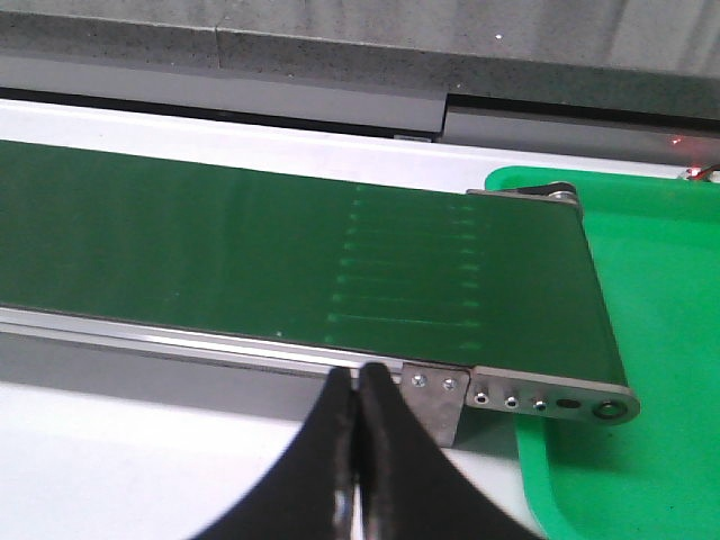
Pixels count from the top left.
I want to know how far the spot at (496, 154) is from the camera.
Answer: 54.9 centimeters
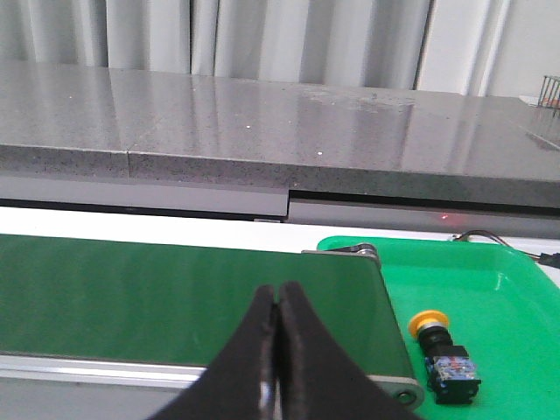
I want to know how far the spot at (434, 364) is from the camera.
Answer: 36.1 centimeters
